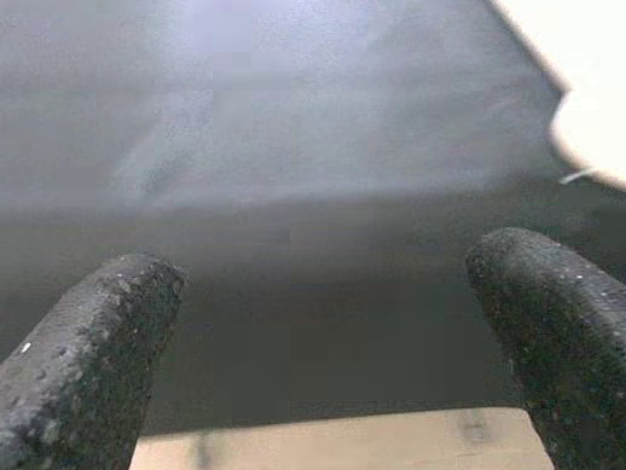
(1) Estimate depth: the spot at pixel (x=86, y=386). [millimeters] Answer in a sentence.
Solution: From where the picture was taken, the spot at pixel (x=86, y=386) is about 61 mm away.
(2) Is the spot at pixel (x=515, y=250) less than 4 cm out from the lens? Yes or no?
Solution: no
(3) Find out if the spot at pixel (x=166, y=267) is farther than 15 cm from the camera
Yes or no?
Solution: no
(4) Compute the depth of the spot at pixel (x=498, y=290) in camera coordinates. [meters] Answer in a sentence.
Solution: The range from the camera to the spot at pixel (x=498, y=290) is 0.091 m.
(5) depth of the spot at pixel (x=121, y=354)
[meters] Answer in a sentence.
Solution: Seen from the camera, the spot at pixel (x=121, y=354) lies at a depth of 0.070 m.
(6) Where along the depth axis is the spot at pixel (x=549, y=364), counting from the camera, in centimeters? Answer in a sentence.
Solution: From where the picture was taken, the spot at pixel (x=549, y=364) is about 7.7 cm away.
